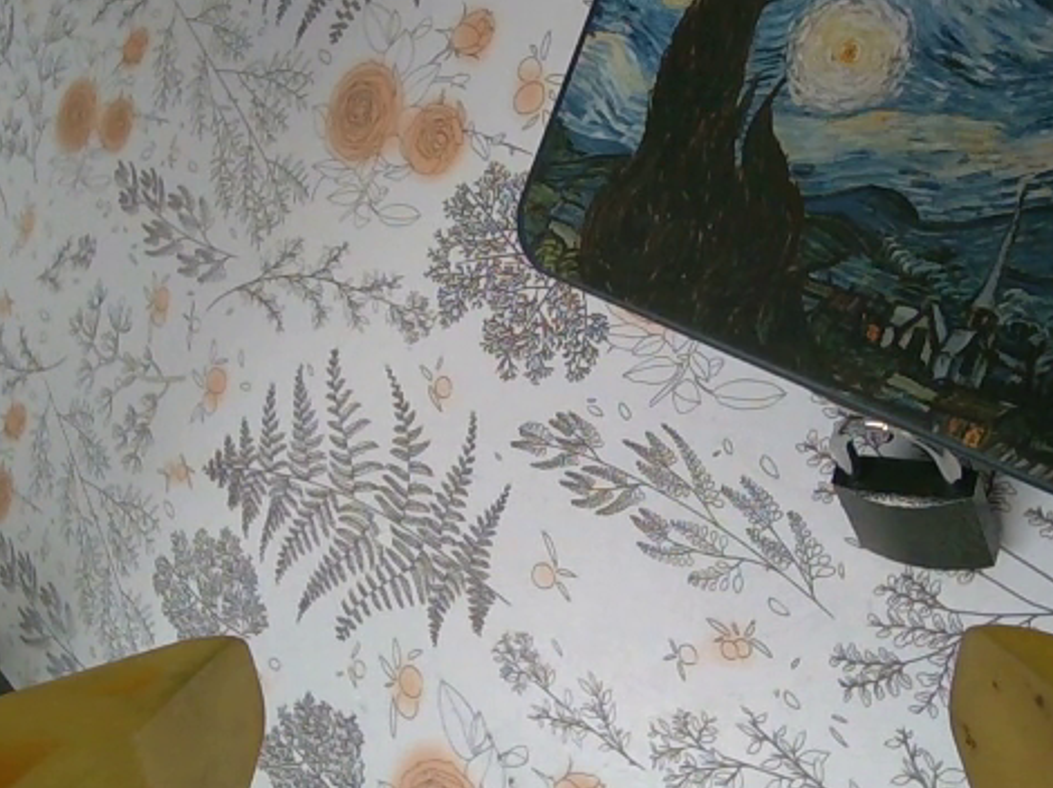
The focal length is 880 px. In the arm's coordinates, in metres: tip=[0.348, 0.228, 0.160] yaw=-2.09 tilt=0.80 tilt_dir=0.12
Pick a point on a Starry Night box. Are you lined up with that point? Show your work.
Starry Night box: pixel (993, 95)
Spot straight below the gripper: (901, 571)
Offset right in the picture: about 0.037 m
Offset up in the picture: about 0.083 m
Picture right, in the arm's axes = (cos(yaw), sin(yaw)) = (cos(-2.09), sin(-2.09)) = (-0.496, -0.868)
Picture up, in the arm's axes = (-sin(yaw), cos(yaw)) = (0.868, -0.496)
Move = offset right * picture right + offset up * picture up = 0.037 * (-0.496, -0.868) + 0.083 * (0.868, -0.496) = (0.054, -0.073) m
New position = tip + move = (0.348, 0.228) + (0.054, -0.073) = (0.402, 0.155) m
Distance to move = sqrt(0.054^2 + (-0.073)^2) = 0.091 m
Lined up (within 0.02 m)? 0.091 >= 0.02, so no
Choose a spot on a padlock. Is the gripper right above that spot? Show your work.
Padlock: pixel (917, 500)
Spot straight below the gripper: (901, 571)
Offset right in the picture: about 0.009 m
Offset up in the picture: about 0.017 m
Picture right, in the arm's axes = (cos(yaw), sin(yaw)) = (cos(-2.09), sin(-2.09)) = (-0.496, -0.868)
Picture up, in the arm's axes = (-sin(yaw), cos(yaw)) = (0.868, -0.496)
Move = offset right * picture right + offset up * picture up = 0.009 * (-0.496, -0.868) + 0.017 * (0.868, -0.496) = (0.010, -0.016) m
New position = tip + move = (0.348, 0.228) + (0.010, -0.016) = (0.358, 0.212) m
Distance to move = sqrt(0.010^2 + (-0.016)^2) = 0.019 m
Lined up (within 0.02 m)? 0.019 < 0.02, so yes
